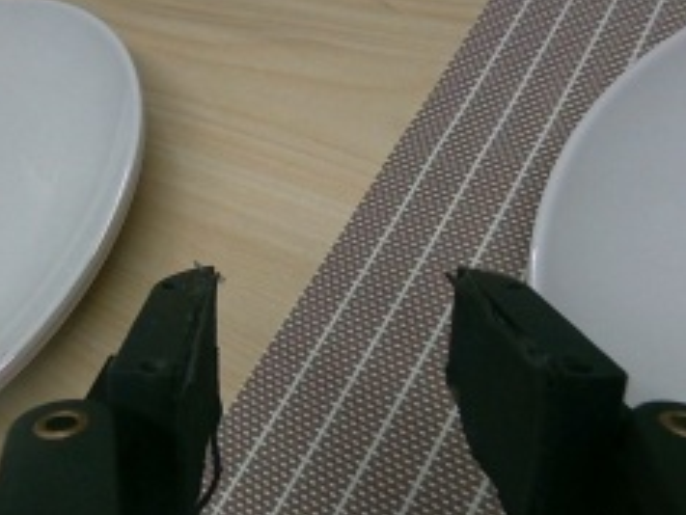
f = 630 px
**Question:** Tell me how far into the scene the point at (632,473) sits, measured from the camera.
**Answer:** 2.7 inches

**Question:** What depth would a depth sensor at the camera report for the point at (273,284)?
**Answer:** 7.0 inches

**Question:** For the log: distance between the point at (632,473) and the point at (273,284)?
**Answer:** 4.8 inches

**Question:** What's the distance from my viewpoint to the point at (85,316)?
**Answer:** 7.2 inches

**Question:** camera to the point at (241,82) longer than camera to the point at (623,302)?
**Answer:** yes

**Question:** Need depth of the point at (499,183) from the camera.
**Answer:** 7.2 inches

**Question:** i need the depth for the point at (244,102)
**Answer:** 8.7 inches

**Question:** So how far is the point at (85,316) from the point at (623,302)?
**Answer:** 5.7 inches

